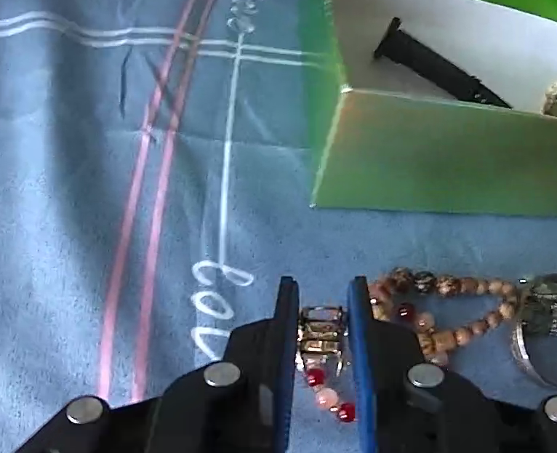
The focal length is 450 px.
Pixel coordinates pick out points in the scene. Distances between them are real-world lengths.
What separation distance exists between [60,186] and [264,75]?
0.481 feet

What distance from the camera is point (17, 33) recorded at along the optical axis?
27.8 cm

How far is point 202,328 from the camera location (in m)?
0.18

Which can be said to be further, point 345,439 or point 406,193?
point 406,193

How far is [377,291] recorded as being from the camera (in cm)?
18.9

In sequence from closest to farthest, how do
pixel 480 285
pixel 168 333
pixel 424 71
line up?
1. pixel 168 333
2. pixel 480 285
3. pixel 424 71

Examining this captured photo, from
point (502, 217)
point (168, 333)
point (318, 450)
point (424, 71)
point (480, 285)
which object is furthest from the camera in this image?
point (424, 71)

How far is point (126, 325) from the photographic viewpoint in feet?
0.57

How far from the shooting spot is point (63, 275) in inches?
7.20

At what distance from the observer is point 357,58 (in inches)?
11.59

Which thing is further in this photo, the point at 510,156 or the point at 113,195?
the point at 113,195

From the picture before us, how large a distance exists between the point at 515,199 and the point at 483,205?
0.02 m

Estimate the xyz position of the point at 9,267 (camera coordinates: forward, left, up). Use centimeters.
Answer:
(18.2, 12.5, -2.2)

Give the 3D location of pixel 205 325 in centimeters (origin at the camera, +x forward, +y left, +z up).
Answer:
(18.1, 3.0, -4.1)

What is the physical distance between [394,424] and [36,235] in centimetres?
18.2

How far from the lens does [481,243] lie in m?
0.22

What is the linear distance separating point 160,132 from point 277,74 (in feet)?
0.30

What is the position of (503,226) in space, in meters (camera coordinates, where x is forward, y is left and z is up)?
(0.228, -0.125, -0.002)

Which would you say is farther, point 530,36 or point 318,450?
point 530,36

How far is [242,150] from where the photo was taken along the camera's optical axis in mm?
239

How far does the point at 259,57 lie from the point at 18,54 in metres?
0.18

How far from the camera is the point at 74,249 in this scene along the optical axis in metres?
0.19

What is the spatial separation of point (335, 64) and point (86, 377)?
0.16m
